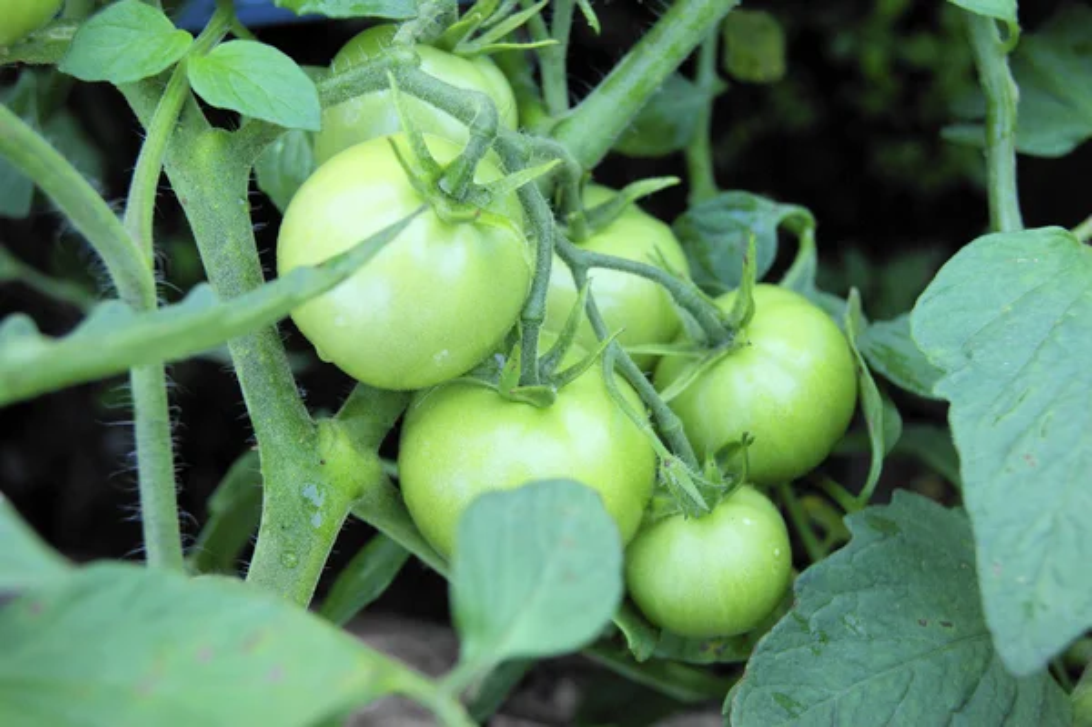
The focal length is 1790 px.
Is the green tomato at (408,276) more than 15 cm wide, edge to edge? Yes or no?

no

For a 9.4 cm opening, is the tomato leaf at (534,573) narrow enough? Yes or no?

yes

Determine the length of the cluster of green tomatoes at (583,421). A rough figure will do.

17 cm

